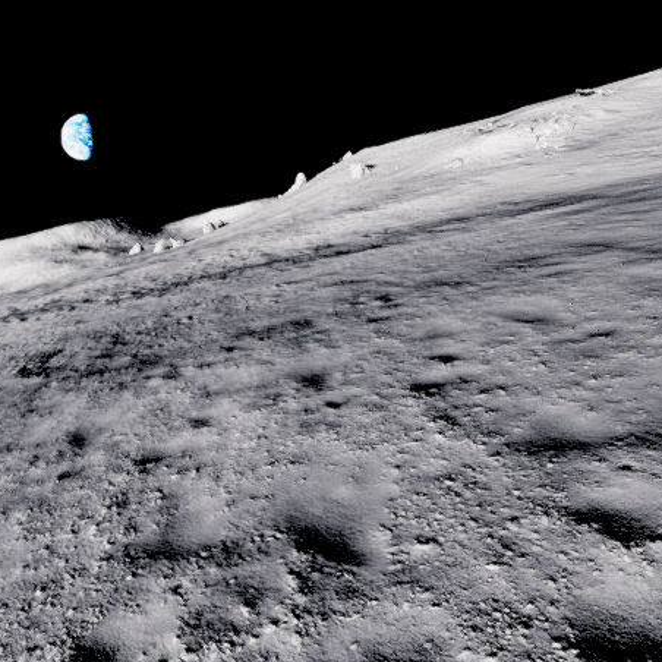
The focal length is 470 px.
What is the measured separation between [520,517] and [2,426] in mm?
10575

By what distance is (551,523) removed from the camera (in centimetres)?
398

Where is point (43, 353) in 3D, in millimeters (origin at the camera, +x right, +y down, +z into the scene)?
(-11007, 793, 17771)

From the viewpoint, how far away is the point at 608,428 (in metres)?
4.97

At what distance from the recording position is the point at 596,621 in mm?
3152

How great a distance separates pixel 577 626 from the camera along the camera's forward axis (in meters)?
3.16

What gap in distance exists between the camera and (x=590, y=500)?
4.11m

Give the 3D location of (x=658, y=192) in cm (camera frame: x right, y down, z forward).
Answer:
(1279, -549, 1823)

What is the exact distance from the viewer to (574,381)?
6.04 meters

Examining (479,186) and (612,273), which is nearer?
(612,273)

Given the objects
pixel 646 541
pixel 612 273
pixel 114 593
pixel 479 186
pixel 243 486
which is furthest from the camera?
pixel 479 186

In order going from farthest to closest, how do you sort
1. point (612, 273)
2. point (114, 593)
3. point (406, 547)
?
point (612, 273) → point (114, 593) → point (406, 547)

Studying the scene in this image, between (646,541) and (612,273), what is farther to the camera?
(612,273)

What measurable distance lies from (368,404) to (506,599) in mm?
3560

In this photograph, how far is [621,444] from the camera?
4.68 meters

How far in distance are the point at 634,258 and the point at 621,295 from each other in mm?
2686

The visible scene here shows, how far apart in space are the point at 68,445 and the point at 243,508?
467cm

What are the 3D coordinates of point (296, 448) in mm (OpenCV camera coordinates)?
(-450, 1472, 6152)

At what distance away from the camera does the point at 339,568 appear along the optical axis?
4073 millimetres

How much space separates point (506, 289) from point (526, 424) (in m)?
5.93

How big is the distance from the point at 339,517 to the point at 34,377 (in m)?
13.1

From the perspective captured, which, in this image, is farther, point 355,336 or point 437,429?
point 355,336

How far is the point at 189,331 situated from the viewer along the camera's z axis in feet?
48.9
